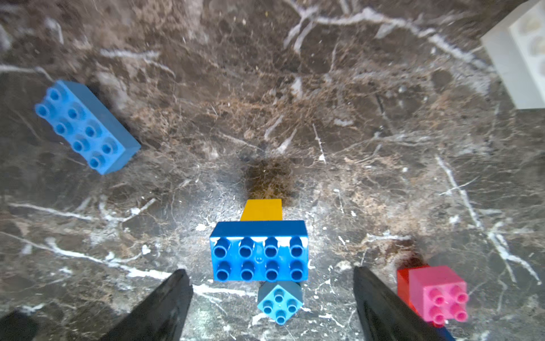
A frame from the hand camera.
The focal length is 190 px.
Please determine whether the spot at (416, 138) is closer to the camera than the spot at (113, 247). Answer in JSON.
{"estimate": true}

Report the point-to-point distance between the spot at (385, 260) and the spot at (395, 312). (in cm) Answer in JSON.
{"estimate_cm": 14.7}

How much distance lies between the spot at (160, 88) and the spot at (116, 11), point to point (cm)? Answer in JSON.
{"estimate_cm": 5.9}

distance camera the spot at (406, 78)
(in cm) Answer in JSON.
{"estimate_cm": 15.2}

